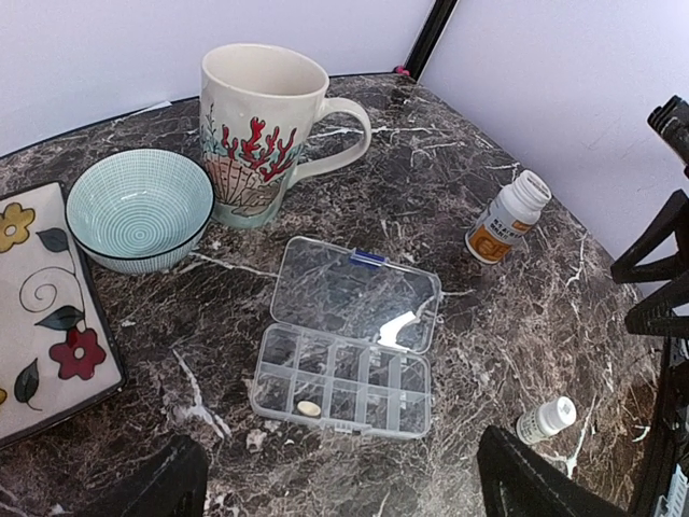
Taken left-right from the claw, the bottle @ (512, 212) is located 17 cm right.
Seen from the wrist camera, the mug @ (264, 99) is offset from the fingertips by 5 cm left.
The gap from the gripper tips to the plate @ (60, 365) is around 21 cm.
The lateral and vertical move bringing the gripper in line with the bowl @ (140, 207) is 16 cm left and 2 cm up.
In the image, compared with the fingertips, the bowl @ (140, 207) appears higher.
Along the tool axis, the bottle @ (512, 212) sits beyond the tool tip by 26 cm.
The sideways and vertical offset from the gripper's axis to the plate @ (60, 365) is 18 cm left and 5 cm down.
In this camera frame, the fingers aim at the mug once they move up.
